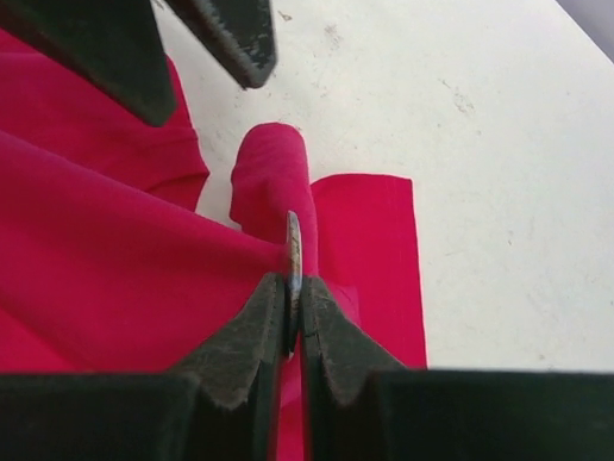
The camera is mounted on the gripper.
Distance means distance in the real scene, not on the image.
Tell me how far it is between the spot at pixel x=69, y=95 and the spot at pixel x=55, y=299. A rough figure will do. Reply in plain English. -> Straight-line distance, the spot at pixel x=69, y=95 to the spot at pixel x=55, y=299: 4 inches.
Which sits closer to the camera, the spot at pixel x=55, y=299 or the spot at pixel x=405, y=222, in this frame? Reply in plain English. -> Measured from the camera, the closer of the spot at pixel x=55, y=299 and the spot at pixel x=405, y=222 is the spot at pixel x=55, y=299.
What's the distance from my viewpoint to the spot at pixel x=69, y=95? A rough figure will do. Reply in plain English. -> In this image, the depth of the spot at pixel x=69, y=95 is roughly 11 inches.
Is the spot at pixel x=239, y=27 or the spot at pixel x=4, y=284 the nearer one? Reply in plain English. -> In this photo, of the spot at pixel x=239, y=27 and the spot at pixel x=4, y=284, the one closer to the camera is the spot at pixel x=239, y=27.
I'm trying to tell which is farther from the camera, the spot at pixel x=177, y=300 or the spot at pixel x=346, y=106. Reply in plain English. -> Measured from the camera, the farther of the spot at pixel x=177, y=300 and the spot at pixel x=346, y=106 is the spot at pixel x=346, y=106.
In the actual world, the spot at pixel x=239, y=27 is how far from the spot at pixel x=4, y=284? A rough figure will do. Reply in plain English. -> In the real scene, the spot at pixel x=239, y=27 and the spot at pixel x=4, y=284 are separated by 7 inches, point to point.
